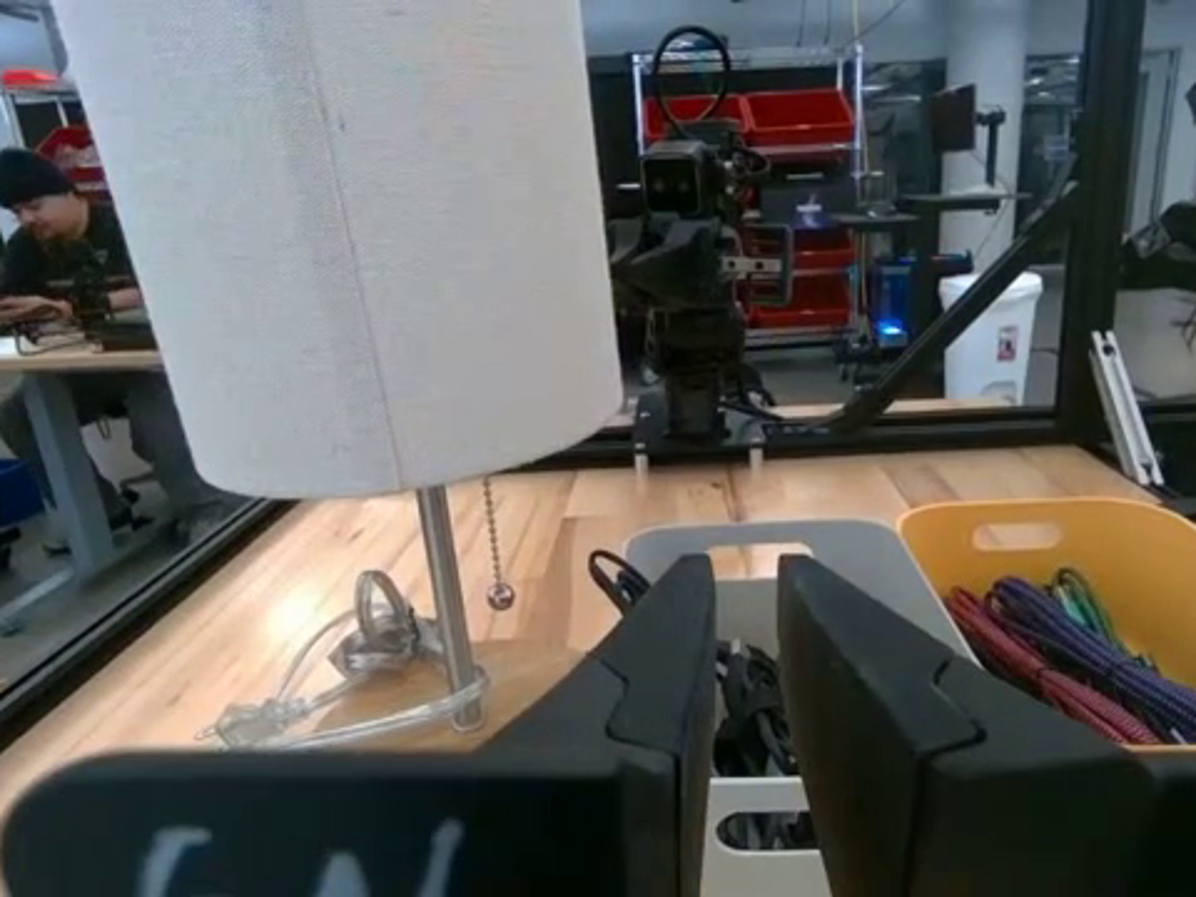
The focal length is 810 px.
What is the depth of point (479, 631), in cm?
50.4
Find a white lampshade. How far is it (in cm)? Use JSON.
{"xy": [347, 140], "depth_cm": 21.4}
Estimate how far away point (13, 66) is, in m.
4.033
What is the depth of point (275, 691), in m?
0.454
